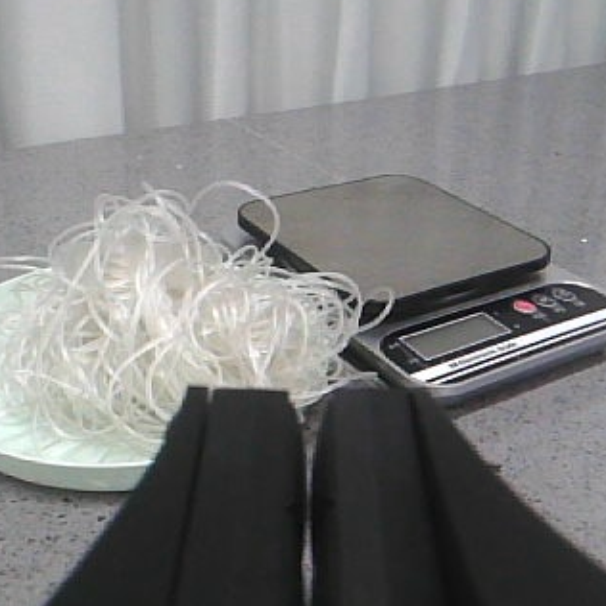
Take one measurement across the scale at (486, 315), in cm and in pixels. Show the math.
Physical span ≈ 17.8 cm
Edge pixels: (278, 217), (565, 360)
Apparent span = √((565 − 278)² + (360 − 217)²) = 321 px
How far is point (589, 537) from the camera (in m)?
0.36
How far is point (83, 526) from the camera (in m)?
0.35
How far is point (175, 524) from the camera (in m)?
0.08
